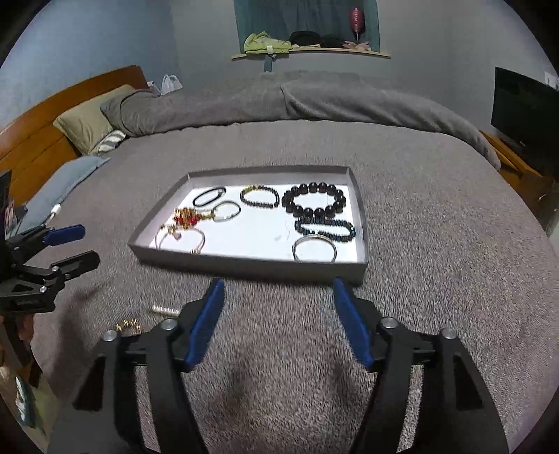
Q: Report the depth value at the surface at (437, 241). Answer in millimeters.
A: Around 217 millimeters.
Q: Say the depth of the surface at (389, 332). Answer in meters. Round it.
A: Around 0.06 meters.
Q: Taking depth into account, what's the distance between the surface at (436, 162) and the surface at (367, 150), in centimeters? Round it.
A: Around 17 centimeters.
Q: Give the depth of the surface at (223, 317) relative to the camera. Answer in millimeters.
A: Around 191 millimeters.
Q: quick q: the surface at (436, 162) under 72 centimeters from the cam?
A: Yes.
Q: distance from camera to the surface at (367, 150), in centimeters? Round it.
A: Around 43 centimeters.
